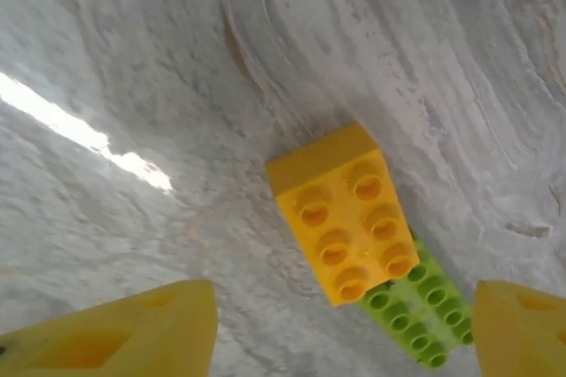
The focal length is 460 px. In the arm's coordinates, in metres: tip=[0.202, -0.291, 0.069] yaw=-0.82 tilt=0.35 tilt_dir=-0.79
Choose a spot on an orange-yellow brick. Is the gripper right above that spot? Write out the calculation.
Orange-yellow brick: at (345, 226)
Spot straight below the gripper: (298, 210)
Gap right in the image ≈ 0.013 m
Gap up in the image ≈ -0.009 m
Image right, in the arm's axes = (cos(yaw), sin(yaw)) = (cos(-0.82), sin(-0.82)) = (0.682, -0.731)
Image up, in the arm's axes = (-sin(yaw), cos(yaw)) = (0.731, 0.682)
Move = gap right × image right + gap up × image up = 0.013 × (0.682, -0.731) + (-0.009) × (0.731, 0.682) = (0.002, -0.016) m
Goal = tip + move = (0.202, -0.291) + (0.002, -0.016) = (0.204, -0.307) m
Length of the move = √(0.002² + (-0.016)²) = 0.016 m
Lined up (within 0.02 m)? 0.016 < 0.02, so yes
